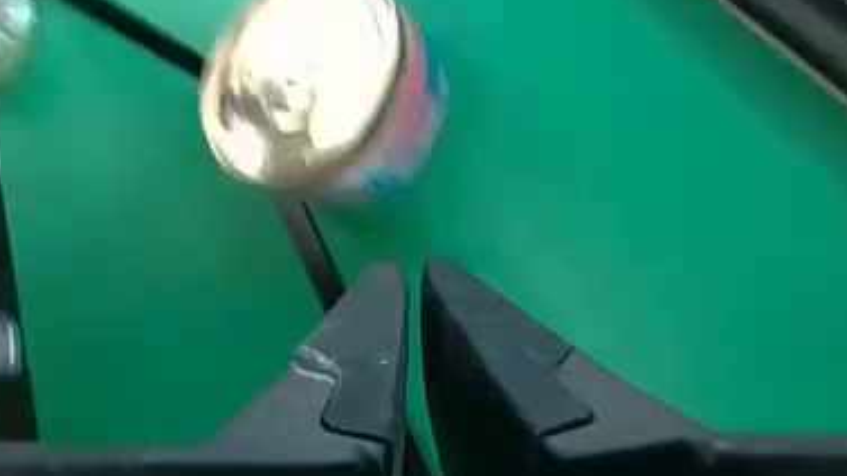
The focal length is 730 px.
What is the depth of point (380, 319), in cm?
8.2
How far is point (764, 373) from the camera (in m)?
0.193
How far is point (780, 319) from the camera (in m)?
0.195
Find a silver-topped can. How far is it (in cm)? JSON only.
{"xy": [322, 86], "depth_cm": 25.8}
